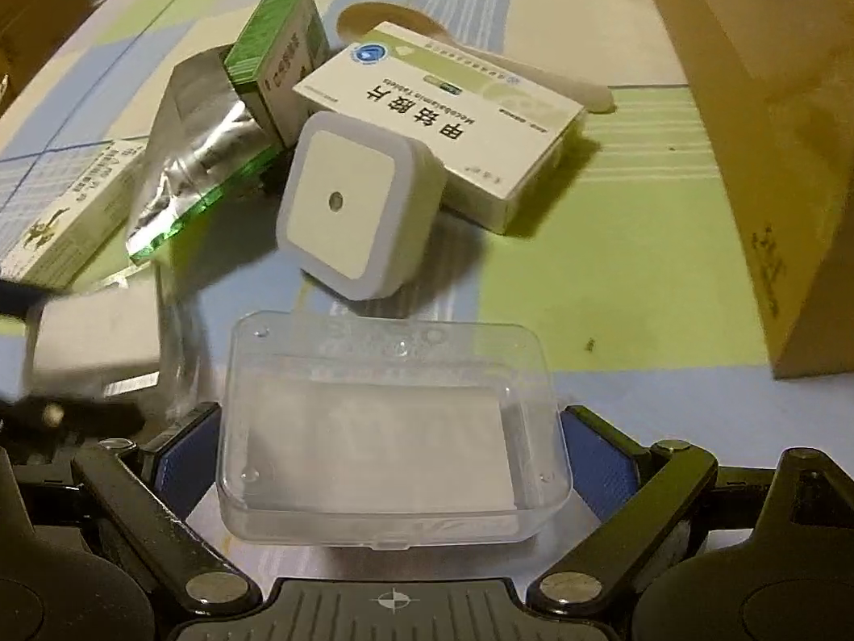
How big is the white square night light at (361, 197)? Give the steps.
Actual size ≈ 6.3 cm
Opposite edges: (333, 291), (382, 128)
Size in the image = √((382 − 333)² + (291 − 128)²) = 170 px
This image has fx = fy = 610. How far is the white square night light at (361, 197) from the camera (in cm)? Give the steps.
Depth = focal length × actual size / size in the image = 610 × 6.3 / 170 = 22.6 cm
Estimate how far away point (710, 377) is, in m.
0.19
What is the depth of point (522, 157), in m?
0.25
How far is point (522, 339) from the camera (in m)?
0.14
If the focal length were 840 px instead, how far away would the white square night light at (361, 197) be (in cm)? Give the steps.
Depth = focal length × actual size / size in the image = 840 × 6.3 / 170 = 31.1 cm
